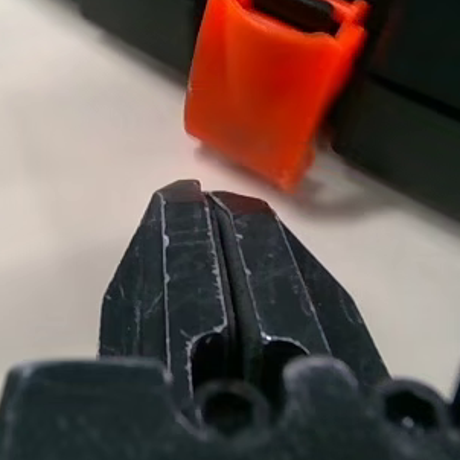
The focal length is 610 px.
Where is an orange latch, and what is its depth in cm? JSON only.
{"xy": [279, 44], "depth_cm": 10.4}
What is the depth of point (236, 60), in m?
0.11
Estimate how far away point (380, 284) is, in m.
0.12
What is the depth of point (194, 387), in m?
0.06
